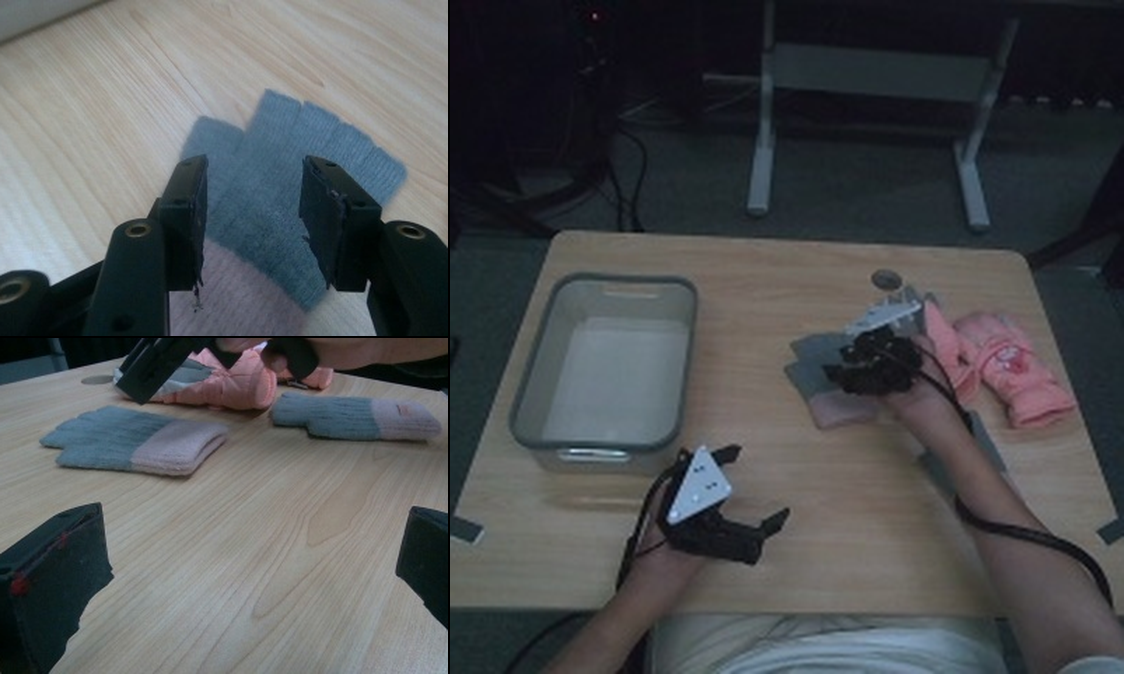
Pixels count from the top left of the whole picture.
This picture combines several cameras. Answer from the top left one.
The grey glove at (293, 141) is at a depth of 173 millimetres.
The grey glove at (293, 141) and point (355, 42) are 112 millimetres apart.
Seen from the camera, point (228, 258) lies at a depth of 148 millimetres.
The difference in camera distance, point (403, 154) minus point (276, 262), is 35 millimetres.
The segment joining point (228, 258) and point (296, 142) has a length of 74 millimetres.
The distance of point (368, 164) from point (322, 305) is about 79 millimetres.
Along the camera's viewing axis, point (355, 42) is 226 millimetres out.
